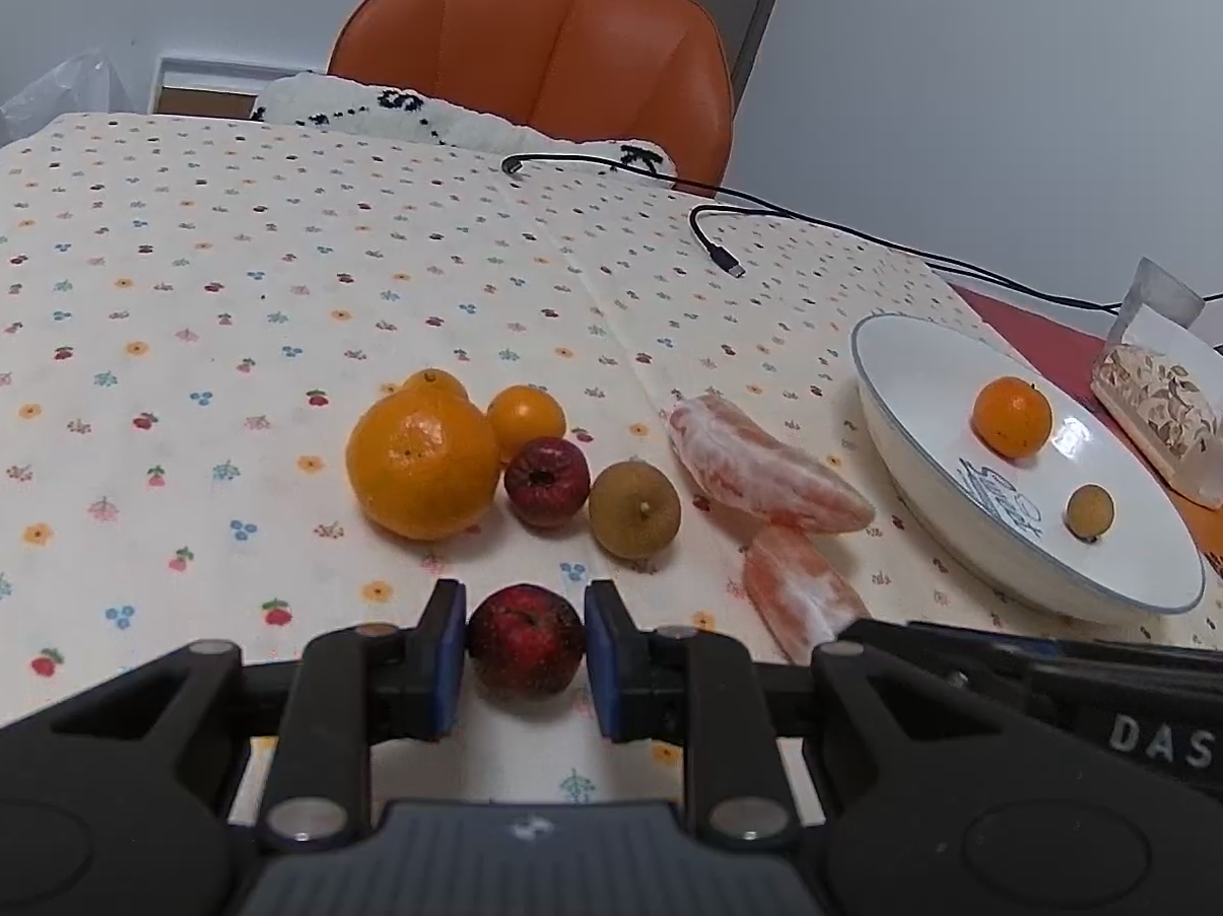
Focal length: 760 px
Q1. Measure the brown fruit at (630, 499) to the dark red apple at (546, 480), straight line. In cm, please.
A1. About 2.4 cm.

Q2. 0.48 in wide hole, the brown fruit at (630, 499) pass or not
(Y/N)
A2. N.

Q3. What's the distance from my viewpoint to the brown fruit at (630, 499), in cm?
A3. About 20.1 cm.

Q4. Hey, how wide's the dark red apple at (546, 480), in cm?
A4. About 2.6 cm.

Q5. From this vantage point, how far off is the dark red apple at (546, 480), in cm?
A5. About 20.7 cm.

